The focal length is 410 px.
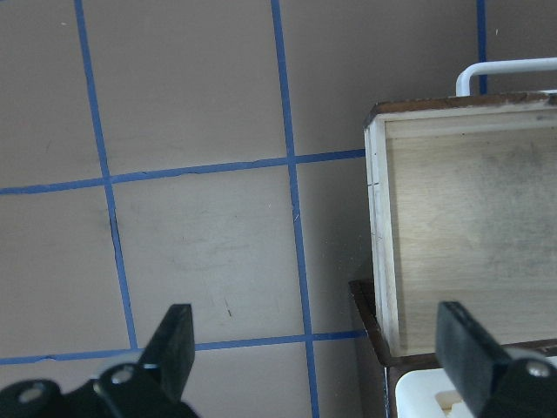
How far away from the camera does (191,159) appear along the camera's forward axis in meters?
0.52

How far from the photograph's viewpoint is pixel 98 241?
1.769 ft

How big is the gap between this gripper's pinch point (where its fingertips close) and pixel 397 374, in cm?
20.4

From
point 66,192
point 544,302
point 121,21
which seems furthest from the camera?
point 66,192

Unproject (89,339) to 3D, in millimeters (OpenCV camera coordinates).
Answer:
(-270, 181, 559)

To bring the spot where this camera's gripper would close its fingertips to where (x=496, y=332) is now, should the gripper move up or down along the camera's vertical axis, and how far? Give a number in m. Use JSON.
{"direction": "down", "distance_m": 0.083}

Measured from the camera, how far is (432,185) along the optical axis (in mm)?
401

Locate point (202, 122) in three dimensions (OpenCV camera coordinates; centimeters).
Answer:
(-10.5, -10.8, 51.3)

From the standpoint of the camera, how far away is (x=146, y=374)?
0.10 metres

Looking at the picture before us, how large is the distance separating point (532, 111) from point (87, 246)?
52.9 cm

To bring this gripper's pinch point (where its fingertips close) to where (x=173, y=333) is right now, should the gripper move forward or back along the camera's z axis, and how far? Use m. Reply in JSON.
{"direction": "back", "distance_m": 0.037}

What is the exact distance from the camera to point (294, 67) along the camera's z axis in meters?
0.50

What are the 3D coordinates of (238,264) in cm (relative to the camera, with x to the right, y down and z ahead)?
(-6.2, 7.4, 53.7)

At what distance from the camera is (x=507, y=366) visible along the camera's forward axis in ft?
0.33

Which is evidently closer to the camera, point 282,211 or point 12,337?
point 282,211

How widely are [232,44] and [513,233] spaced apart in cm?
37.9

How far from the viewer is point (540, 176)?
39.6cm

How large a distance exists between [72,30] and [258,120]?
0.836 ft

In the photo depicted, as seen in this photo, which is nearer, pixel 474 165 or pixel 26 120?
pixel 474 165

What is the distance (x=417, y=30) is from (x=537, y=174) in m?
0.22

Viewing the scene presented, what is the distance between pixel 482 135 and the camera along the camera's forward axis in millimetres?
399

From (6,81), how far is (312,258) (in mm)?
450

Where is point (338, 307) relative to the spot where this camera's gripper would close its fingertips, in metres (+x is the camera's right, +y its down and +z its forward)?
(0.059, 0.093, 0.379)

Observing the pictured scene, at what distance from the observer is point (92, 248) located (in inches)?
21.29

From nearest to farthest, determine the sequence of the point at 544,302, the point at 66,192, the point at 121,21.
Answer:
the point at 544,302 < the point at 121,21 < the point at 66,192

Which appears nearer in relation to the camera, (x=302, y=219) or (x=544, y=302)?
(x=544, y=302)

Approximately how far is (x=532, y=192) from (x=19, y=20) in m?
0.62
